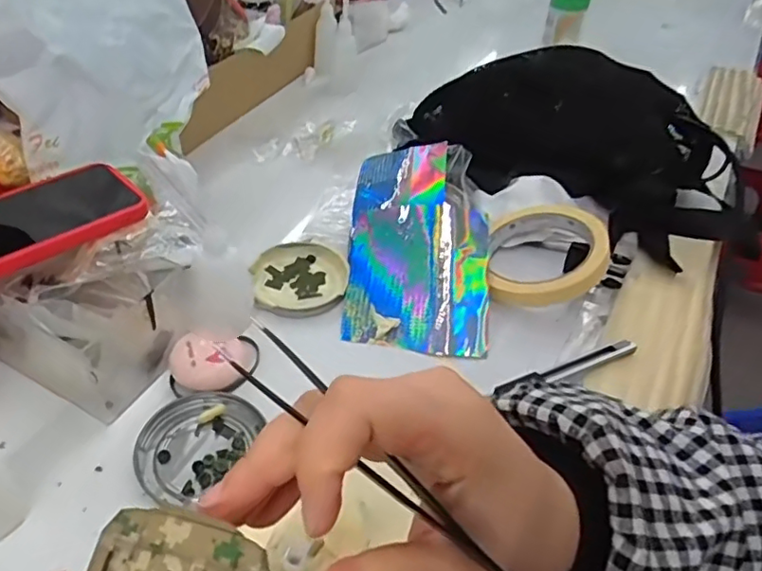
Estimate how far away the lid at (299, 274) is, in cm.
47.7
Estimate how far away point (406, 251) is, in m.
0.457
